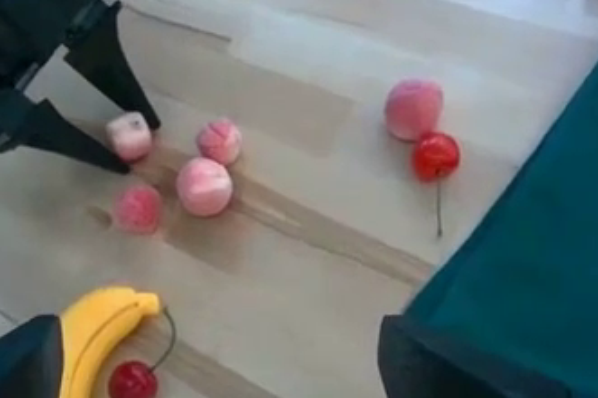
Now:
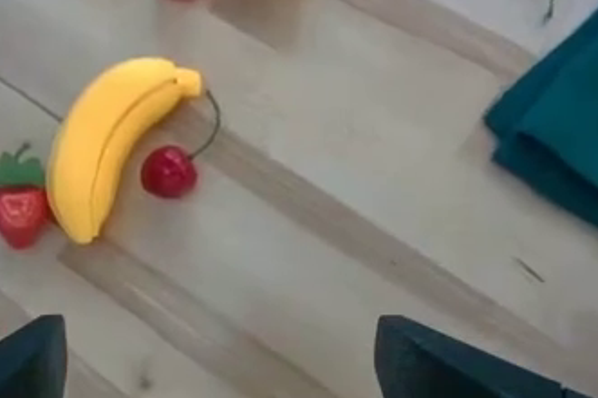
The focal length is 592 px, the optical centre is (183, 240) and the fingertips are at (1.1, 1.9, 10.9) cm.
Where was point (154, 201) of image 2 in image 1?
out of view
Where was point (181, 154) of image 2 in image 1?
[144, 367]
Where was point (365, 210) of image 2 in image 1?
out of view
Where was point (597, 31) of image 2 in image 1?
[479, 245]
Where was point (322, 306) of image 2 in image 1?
out of view
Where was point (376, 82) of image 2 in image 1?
[307, 294]
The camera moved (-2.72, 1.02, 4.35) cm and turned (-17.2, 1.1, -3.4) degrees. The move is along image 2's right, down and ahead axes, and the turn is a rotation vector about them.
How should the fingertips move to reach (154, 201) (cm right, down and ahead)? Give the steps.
Match in image 1: out of view, so can't triangulate
Depth: about 28.8 cm
Right of the camera = (x - centre x) * depth / focal length = (154 - 183) * 28.8 / 592 = -1.4 cm
Down from the camera = (y - centre y) * depth / focal length = (201 - 240) * 28.8 / 592 = -1.9 cm
Offset = (right, down, depth) - fingertips = (-1.4, -1.9, 28.8) - (1.1, 1.9, 10.9) = (-2.5, -3.8, 17.9) cm
If I closed now, would that point be between the fingertips? no
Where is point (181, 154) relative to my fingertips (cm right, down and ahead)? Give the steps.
Match in image 1: (144, 367)
Lens distortion: small
Corrected for the turn = (144, 367) rotated by (17.2, -1.1, 3.4) degrees = (131, 185)
Disparity in x = 131 - 181 = -50 px
Pixels from centre = 131 - 183 = -52 px
Depth = (focal length * move right - pixels from centre * move ahead) / disparity = (592 * (-2.72) - (-52) * 4.35) / (-50) = (-1610.24 - (-226.2)) / (-50) = -1384.04 / (-50) = 27.7 cm
Right of the camera = (x - centre x) * depth / focal length = (181 - 183) * 27.7 / 592 = -0.1 cm
Down from the camera = (y - centre y) * depth / focal length = (154 - 240) * 27.7 / 592 = -4.0 cm
Offset = (right, down, depth) - fingertips = (-0.1, -4.0, 27.7) - (1.1, 1.9, 10.9) = (-1.2, -5.9, 16.8) cm
If I closed now, would that point be between the fingertips? no
